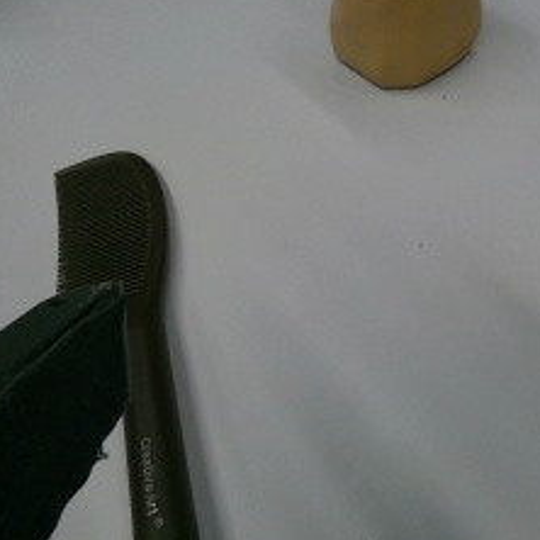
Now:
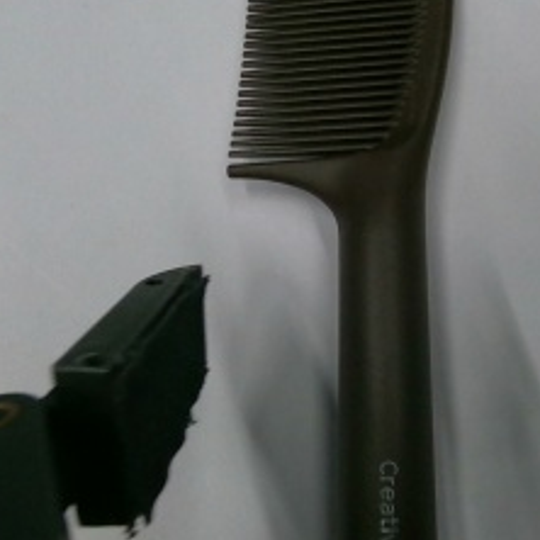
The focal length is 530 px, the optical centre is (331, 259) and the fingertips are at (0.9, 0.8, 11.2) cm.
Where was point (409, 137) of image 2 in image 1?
[149, 279]
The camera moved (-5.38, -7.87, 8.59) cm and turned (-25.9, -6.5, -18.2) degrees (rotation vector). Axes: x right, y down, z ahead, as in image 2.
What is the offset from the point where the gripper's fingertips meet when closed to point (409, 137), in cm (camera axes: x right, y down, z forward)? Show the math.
Same point in image 1: (149, 279)
Lens distortion: small
Corrected for the turn = (149, 279) rotated by (25.9, 6.5, 18.2) degrees = (241, -22)
Shift in x = 241 − 409 = -168 px
Pixels from centre = 241 − 331 = -90 px
Depth = (focal length × move right − pixels from centre × move ahead) / shift = (530 × (-5.38) − (-90) × 8.59) / (-168) = (-2851.4 − (-773.1)) / (-168) = -2078.3 / (-168) = 12.4 cm
Right of the camera = (x − centre x) × depth / focal length = (409 − 331) × 12.4 / 530 = 1.8 cm
Down from the camera = (y − centre y) × depth / focal length = (137 − 259) × 12.4 / 530 = -2.9 cm
Offset = (right, down, depth) − fingertips = (1.8, -2.9, 12.4) − (0.9, 0.8, 11.2) = (0.9, -3.7, 1.2) cm
If I closed now, would that point be between the fingertips? no
